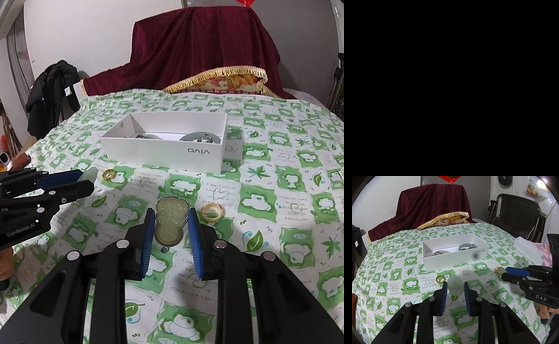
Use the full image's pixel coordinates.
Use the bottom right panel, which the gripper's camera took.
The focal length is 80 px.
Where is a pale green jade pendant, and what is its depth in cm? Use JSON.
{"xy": [455, 285], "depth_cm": 12.6}
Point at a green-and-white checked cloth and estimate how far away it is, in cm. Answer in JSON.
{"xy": [390, 266], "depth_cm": 19.8}
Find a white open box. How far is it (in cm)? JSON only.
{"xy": [455, 259], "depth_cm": 20.0}
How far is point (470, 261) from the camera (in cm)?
22.7
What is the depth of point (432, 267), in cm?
19.2
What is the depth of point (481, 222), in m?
0.52
